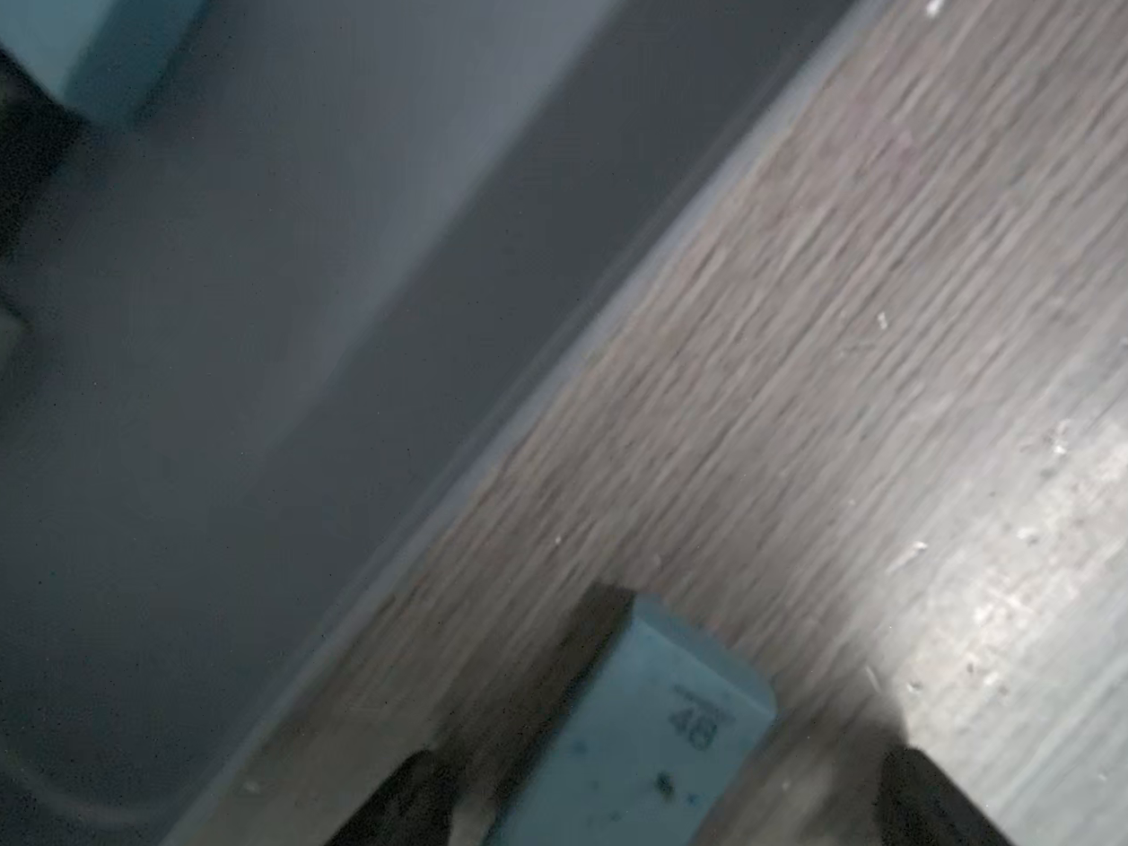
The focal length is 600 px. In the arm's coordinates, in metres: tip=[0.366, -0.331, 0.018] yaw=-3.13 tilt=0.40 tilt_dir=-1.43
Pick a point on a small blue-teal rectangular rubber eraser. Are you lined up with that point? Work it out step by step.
Small blue-teal rectangular rubber eraser: pixel (630, 771)
Spot straight below the gripper: (653, 789)
Gap right in the picture ≈ -0.002 m
Gap up in the picture ≈ 0.009 m
Picture right, in the arm's axes = (cos(yaw), sin(yaw)) = (cos(-3.13), sin(-3.13)) = (-1.000, -0.012)
Picture up, in the arm's axes = (-sin(yaw), cos(yaw)) = (0.012, -1.000)
Move = gap right × picture right + gap up × picture up = -0.002 × (-1.000, -0.012) + 0.009 × (0.012, -1.000) = (0.002, -0.009) m
New position = tip + move = (0.366, -0.331) + (0.002, -0.009) = (0.368, -0.340) m
Distance to move = √(0.002² + (-0.009)²) = 0.009 m
Lined up (within 0.02 m)? 0.009 < 0.02, so yes
